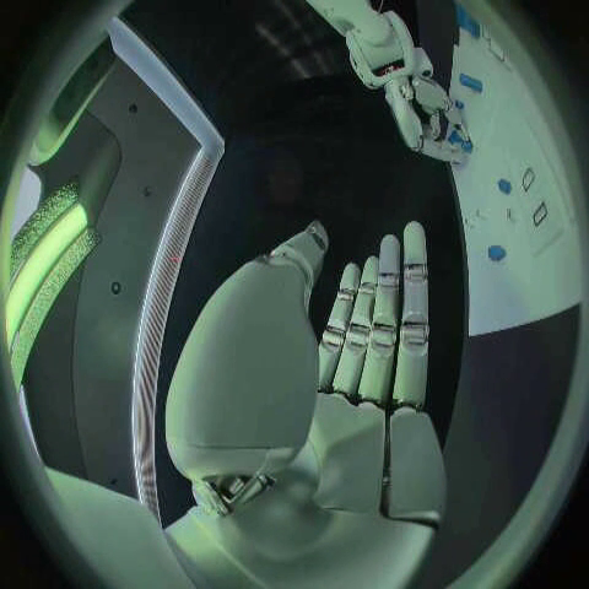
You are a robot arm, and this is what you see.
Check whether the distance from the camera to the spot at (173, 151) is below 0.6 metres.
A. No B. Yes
A.
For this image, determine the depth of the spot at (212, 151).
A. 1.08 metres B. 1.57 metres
B.
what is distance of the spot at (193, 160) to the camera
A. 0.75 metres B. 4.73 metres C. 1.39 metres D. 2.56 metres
C.
